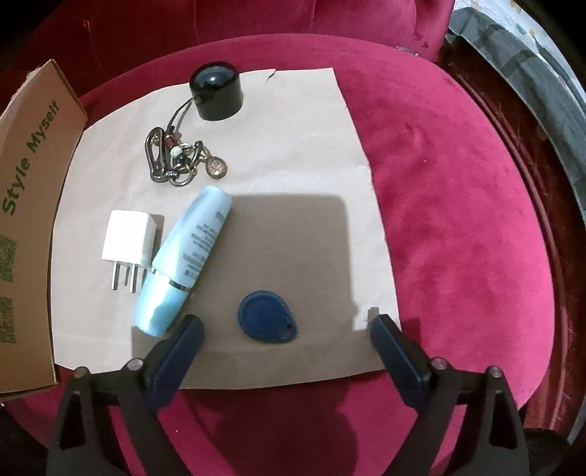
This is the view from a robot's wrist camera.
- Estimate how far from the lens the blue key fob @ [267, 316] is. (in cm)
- The camera is 11.4 centimeters from the blue key fob @ [267, 316].
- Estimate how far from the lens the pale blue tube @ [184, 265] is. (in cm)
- The camera is 10.2 centimeters from the pale blue tube @ [184, 265].
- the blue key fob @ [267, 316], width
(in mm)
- The blue key fob @ [267, 316]: about 30 millimeters.
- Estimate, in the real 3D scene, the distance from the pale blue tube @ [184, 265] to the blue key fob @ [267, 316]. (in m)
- roughly 0.049 meters
